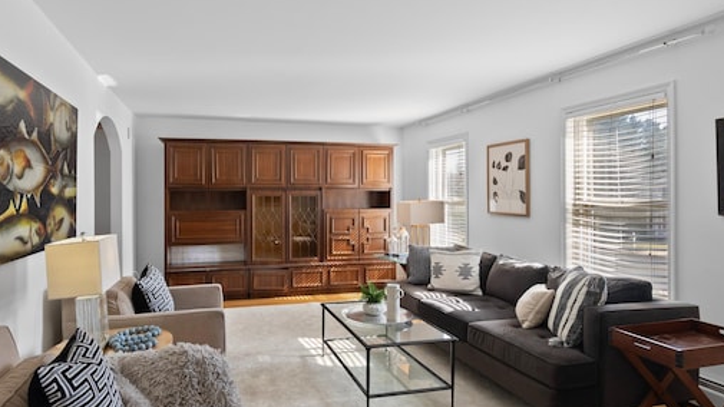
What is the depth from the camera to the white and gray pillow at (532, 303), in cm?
323.8
